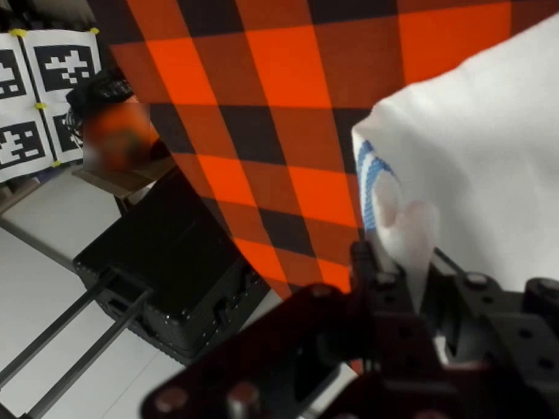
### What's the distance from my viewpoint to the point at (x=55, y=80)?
1.50 m

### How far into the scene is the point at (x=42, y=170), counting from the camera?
1.79 m

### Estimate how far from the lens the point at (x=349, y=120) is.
0.23 m

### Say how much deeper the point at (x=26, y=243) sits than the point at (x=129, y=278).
0.50 m

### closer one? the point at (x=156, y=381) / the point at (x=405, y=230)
the point at (x=405, y=230)

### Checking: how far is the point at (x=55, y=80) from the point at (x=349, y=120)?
1.52 m

